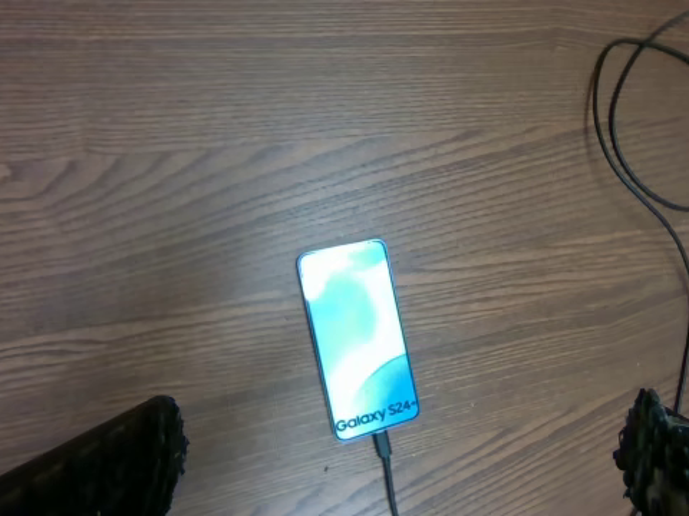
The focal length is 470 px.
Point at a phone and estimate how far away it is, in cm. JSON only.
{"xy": [345, 271], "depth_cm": 38.9}
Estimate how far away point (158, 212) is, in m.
0.353
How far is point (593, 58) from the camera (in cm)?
49.8
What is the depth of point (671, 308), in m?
0.513
